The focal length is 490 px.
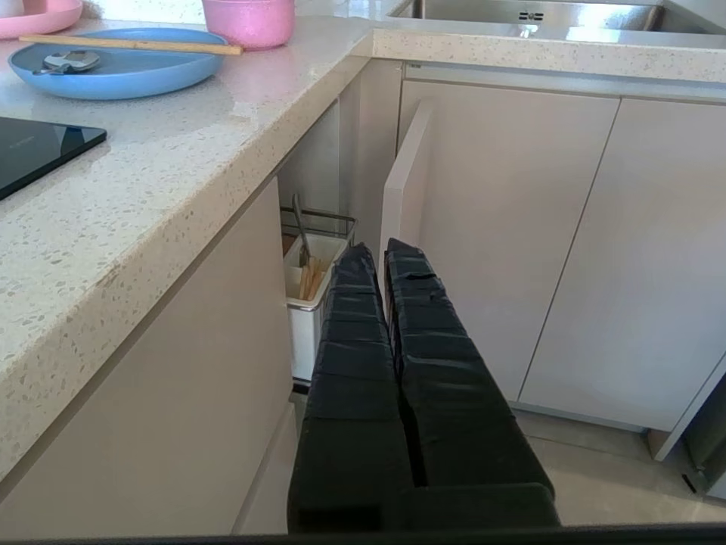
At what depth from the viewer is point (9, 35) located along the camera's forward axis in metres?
0.615

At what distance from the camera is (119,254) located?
238mm

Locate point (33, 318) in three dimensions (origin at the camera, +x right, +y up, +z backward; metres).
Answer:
(-0.138, -0.019, -0.198)

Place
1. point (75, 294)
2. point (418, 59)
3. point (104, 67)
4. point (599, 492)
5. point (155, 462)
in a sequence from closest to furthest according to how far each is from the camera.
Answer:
1. point (75, 294)
2. point (155, 462)
3. point (104, 67)
4. point (418, 59)
5. point (599, 492)

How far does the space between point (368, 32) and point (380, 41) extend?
3.2cm

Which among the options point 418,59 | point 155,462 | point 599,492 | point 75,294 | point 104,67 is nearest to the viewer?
point 75,294

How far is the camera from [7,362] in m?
0.179

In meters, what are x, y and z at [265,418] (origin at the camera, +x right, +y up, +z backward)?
(-0.118, -0.175, -0.580)

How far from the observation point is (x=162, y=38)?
54.3 centimetres

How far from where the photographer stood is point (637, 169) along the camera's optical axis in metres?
0.761

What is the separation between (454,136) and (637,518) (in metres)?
0.817

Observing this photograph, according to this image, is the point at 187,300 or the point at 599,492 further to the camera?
the point at 599,492

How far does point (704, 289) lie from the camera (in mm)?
850

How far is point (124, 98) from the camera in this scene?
42.6 cm

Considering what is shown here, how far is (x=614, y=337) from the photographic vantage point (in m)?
0.948

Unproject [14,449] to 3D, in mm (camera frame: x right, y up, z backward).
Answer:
(-138, -70, -185)

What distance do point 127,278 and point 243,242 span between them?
0.198 metres

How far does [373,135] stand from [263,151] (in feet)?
1.521

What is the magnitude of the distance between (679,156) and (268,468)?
28.53 inches

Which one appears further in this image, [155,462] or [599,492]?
[599,492]

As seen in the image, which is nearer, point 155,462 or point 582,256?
point 155,462

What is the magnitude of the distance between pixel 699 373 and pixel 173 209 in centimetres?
102.7

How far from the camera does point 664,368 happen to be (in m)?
0.962
